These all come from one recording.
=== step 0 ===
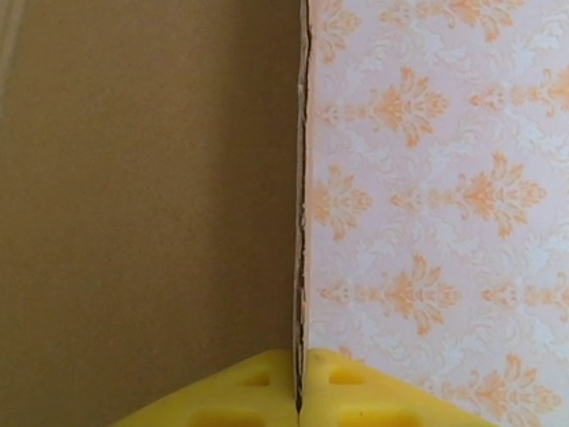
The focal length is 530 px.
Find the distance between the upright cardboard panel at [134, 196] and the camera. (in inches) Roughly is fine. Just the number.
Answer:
7
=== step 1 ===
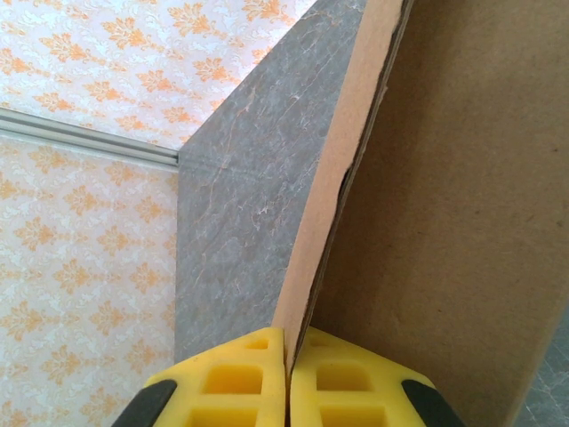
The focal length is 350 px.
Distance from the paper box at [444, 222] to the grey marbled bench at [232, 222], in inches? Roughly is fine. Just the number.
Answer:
16
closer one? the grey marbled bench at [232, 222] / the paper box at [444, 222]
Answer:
paper box
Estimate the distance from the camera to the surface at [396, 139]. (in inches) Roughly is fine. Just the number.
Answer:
4
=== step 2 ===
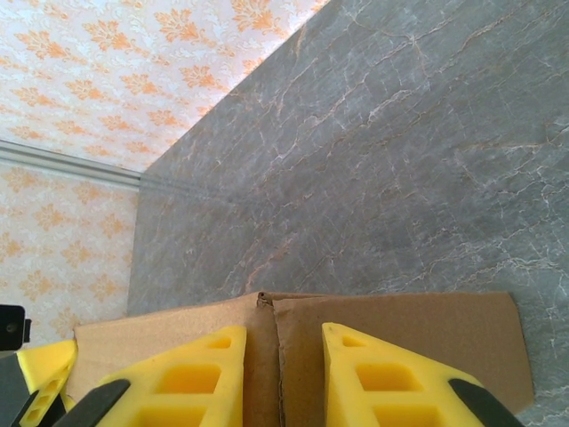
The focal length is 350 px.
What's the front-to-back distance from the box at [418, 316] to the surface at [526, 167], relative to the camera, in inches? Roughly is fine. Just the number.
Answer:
3
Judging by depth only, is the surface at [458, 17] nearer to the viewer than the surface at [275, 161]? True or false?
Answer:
true
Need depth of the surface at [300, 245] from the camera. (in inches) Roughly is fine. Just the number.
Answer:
13
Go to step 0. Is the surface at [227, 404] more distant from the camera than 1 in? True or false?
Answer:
true
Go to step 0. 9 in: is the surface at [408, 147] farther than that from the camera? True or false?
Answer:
true
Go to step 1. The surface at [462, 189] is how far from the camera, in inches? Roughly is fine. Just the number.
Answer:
4
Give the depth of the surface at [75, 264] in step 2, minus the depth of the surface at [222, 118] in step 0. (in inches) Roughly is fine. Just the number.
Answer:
23
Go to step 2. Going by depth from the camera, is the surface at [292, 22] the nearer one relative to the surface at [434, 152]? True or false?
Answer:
false
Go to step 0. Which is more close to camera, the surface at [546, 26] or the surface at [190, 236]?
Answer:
surface at [190, 236]
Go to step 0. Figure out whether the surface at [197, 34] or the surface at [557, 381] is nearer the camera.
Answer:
surface at [197, 34]
